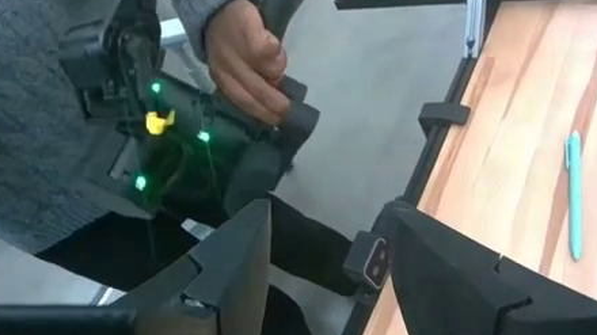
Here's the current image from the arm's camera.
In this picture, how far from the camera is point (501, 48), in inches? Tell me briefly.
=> The camera is 22.7 inches from point (501, 48).
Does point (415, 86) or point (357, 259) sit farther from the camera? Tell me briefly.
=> Looks like point (415, 86).
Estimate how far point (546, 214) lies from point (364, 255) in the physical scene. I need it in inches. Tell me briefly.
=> Roughly 7.2 inches.
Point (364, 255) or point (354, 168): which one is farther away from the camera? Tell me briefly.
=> Point (354, 168), it's more distant.
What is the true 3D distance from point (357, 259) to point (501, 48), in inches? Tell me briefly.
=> Straight line: 13.8 inches.
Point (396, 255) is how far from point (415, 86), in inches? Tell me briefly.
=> My estimate is 67.9 inches.
